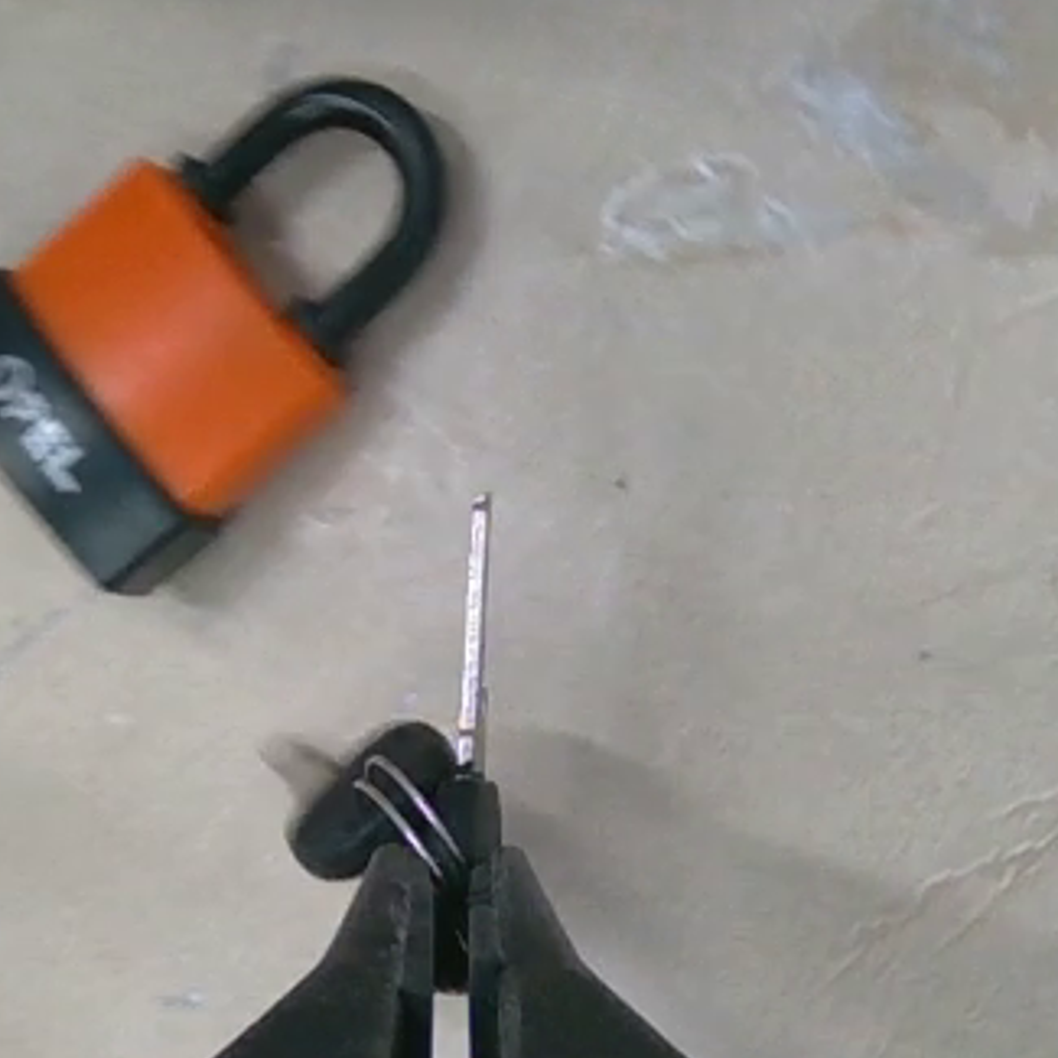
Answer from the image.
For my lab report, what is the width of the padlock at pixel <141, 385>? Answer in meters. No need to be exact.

0.04m wide.

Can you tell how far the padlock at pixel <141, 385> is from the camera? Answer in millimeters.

The camera is 184mm from the padlock at pixel <141, 385>.

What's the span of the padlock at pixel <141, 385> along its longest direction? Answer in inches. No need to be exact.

Roughly 3in at its longest.

